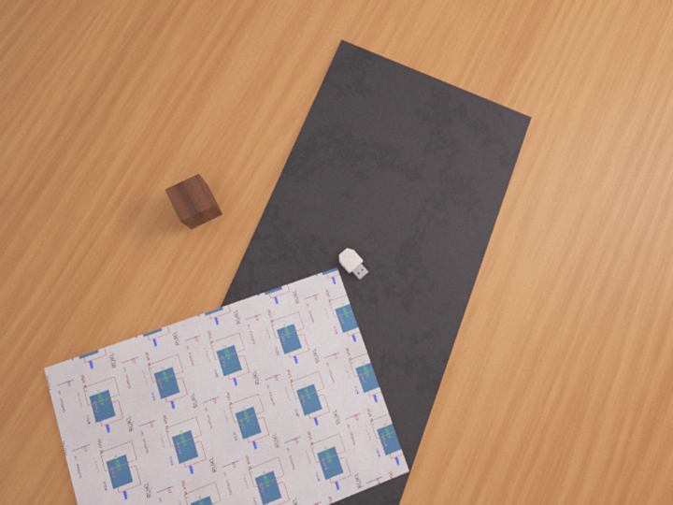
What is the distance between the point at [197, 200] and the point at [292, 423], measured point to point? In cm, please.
23

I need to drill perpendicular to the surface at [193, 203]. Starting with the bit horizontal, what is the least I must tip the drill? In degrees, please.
90

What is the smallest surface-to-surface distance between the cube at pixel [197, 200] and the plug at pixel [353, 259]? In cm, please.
13

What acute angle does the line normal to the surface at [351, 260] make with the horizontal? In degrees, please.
90

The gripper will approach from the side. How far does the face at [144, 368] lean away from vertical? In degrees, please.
90

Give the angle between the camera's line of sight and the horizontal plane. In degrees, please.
80

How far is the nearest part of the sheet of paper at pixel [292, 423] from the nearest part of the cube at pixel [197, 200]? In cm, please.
9

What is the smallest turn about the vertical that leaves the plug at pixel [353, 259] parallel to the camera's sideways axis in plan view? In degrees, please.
49

